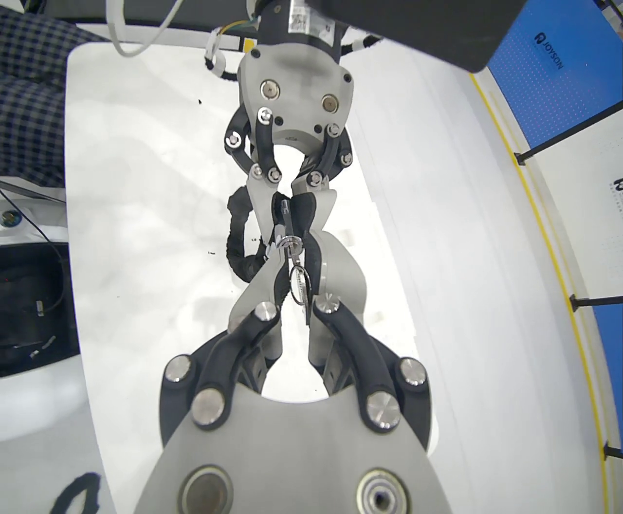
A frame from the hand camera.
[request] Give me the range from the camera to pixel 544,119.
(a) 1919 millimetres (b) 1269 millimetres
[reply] a
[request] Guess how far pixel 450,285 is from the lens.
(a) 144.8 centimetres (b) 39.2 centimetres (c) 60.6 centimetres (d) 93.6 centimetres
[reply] a
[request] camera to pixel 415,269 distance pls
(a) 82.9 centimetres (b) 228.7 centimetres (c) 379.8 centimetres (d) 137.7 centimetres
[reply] d
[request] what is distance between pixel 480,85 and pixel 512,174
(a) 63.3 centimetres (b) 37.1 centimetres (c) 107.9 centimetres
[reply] c
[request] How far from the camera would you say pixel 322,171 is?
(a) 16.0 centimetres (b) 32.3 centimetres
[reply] a
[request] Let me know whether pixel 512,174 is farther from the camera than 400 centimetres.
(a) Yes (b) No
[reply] b
